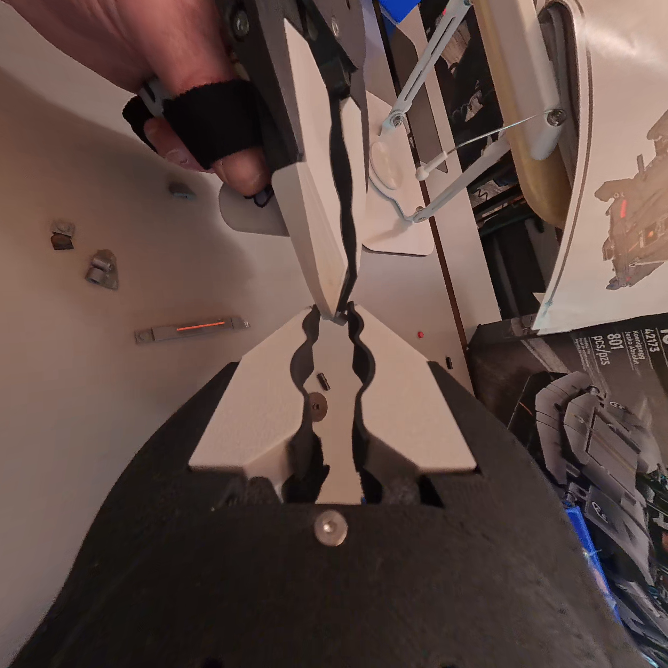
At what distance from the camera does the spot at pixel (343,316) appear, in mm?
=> 141mm
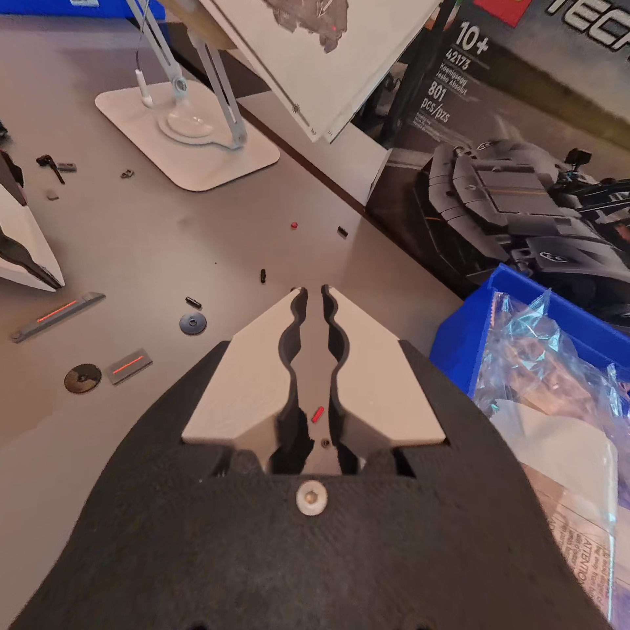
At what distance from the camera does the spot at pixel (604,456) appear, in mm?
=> 151mm
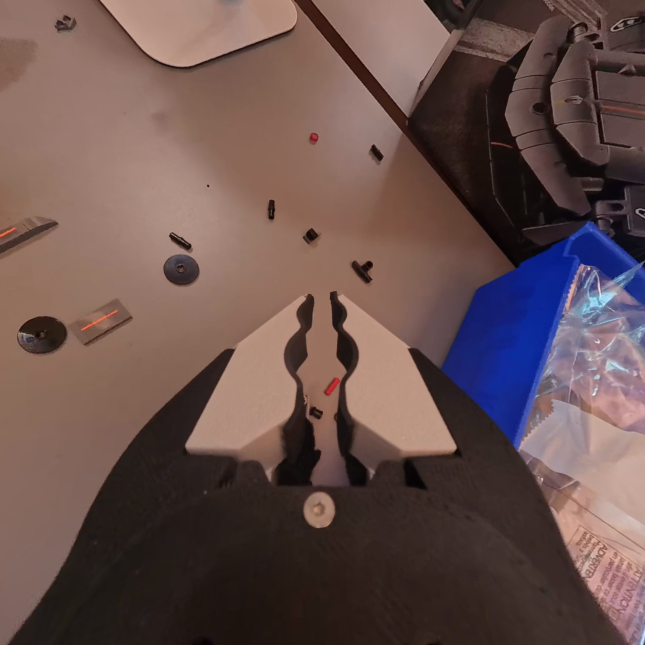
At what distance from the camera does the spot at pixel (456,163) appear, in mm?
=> 286mm
